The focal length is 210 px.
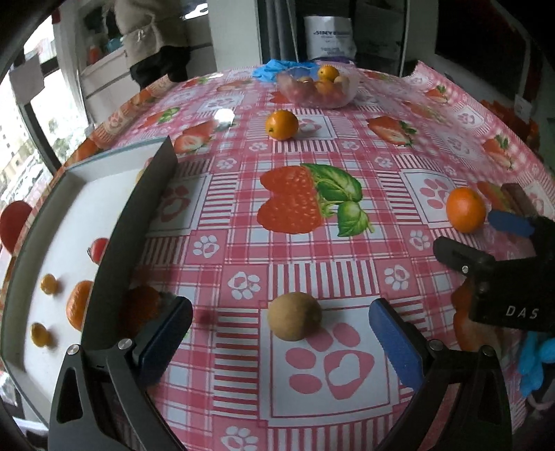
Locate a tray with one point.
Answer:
[52, 222]

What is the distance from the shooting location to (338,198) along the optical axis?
161 millimetres

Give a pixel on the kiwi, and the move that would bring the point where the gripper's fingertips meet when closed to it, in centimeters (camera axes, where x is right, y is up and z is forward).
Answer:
(295,316), offset (0.7, -0.1, -3.9)

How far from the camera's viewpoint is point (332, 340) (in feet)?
0.34

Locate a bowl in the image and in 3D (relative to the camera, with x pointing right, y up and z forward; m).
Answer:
(317,88), at (0.049, 0.191, 0.224)

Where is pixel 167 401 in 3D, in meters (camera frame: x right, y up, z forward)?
(-0.065, -0.095, 0.083)

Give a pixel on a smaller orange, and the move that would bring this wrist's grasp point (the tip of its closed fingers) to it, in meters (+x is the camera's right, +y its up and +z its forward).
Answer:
(282,125), offset (0.002, 0.146, 0.061)

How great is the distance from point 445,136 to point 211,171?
0.34m

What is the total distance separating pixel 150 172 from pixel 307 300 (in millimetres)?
159

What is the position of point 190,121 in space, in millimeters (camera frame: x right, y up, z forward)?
(-135, 175, 270)

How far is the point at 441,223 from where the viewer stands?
0.14 metres

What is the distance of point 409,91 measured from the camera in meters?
0.36

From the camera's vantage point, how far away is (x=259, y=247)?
14.0 cm

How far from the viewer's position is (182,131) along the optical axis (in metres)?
0.25

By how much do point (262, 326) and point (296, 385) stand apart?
3.8cm

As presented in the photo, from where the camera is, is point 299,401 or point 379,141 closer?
point 299,401

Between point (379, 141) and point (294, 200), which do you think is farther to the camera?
point (379, 141)

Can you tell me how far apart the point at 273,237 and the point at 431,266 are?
0.11 meters

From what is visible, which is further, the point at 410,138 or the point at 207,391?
the point at 410,138

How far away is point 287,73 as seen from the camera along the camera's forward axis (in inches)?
10.58

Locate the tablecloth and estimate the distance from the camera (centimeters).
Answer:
[347,166], 18.4 centimeters

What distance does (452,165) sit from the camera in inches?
7.48
